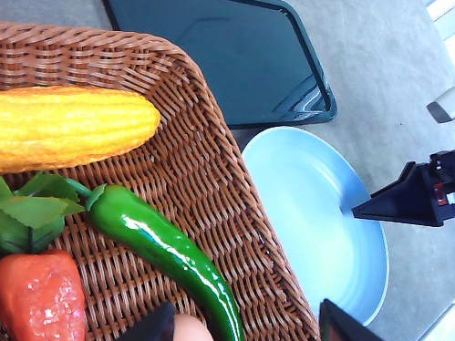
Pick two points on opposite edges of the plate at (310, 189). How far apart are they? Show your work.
Real size ≈ 20.9 cm
Opposite edges: (282, 127), (371, 319)
Size in pixels = √((371 − 282)² + (319 − 127)²) = 212 px
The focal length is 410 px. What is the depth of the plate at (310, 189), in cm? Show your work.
Distance from the camera = focal length × real size / size in pixels = 410 × 20.9 / 212 = 40.4 cm
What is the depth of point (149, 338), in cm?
10.0
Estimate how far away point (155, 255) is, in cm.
26.2
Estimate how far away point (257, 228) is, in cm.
29.2
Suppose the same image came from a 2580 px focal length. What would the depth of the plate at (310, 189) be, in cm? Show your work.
Distance from the camera = focal length × real size / size in pixels = 2580 × 20.9 / 212 = 254.3 cm
